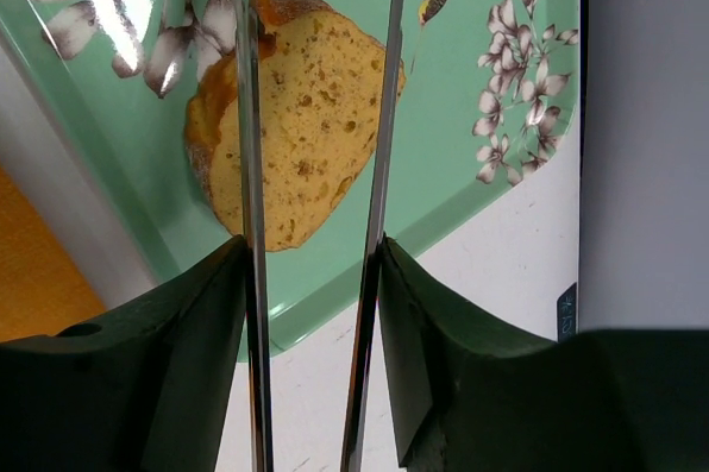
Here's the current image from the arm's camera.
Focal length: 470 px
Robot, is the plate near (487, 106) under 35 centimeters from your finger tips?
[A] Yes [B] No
A
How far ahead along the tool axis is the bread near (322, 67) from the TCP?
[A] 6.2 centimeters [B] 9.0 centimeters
B
